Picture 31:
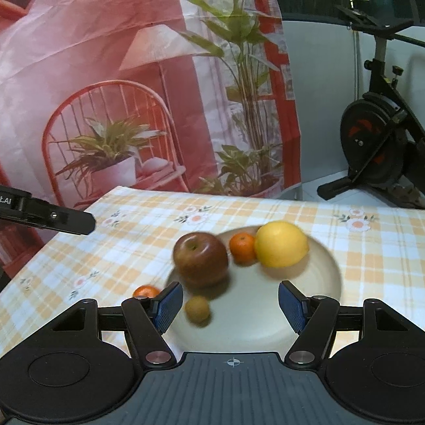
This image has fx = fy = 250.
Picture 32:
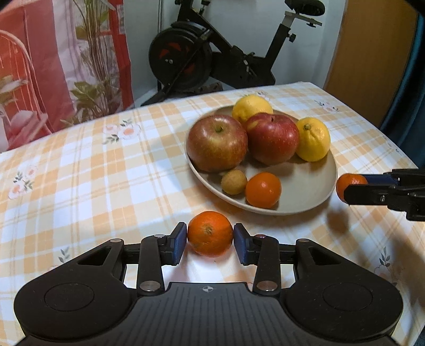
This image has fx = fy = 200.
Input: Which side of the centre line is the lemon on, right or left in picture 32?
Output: right
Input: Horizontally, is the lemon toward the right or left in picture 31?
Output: right
